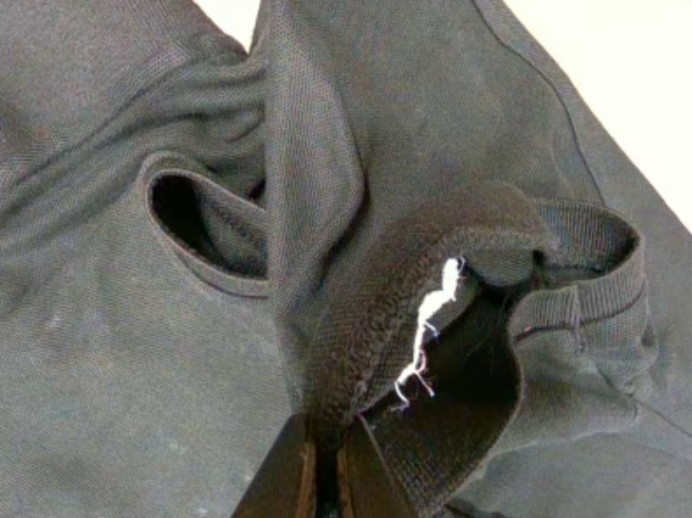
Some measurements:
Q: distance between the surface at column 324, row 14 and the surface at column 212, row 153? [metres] 0.054 metres
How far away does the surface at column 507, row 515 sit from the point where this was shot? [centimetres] 22.6 centimetres
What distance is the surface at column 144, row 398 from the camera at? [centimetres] 18.4 centimetres
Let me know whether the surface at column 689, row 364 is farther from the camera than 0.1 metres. yes
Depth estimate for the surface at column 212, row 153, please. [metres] 0.172 metres
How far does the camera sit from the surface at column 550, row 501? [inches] 9.0 inches
